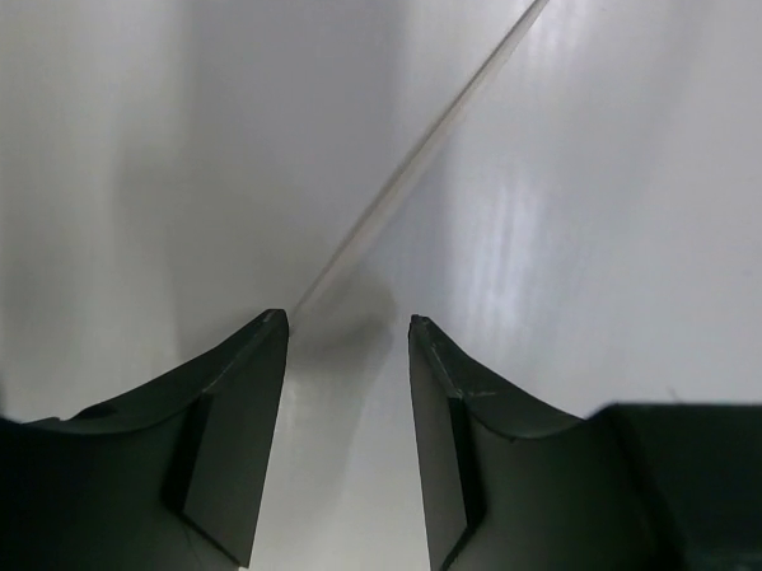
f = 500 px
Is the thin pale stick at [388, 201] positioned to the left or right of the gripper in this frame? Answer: right
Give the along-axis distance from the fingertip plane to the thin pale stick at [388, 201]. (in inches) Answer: 1.2 in.
